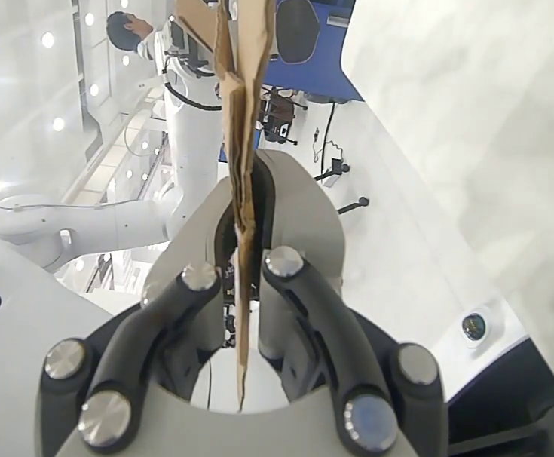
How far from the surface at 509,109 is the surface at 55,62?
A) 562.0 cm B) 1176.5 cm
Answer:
A
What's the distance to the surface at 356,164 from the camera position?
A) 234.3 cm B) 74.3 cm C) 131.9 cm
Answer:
A
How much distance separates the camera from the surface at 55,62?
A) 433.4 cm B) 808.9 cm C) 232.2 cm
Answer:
A
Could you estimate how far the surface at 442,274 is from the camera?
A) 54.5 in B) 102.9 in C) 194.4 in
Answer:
A
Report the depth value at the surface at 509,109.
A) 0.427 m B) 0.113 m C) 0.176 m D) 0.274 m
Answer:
D
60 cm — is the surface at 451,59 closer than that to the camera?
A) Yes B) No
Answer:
A
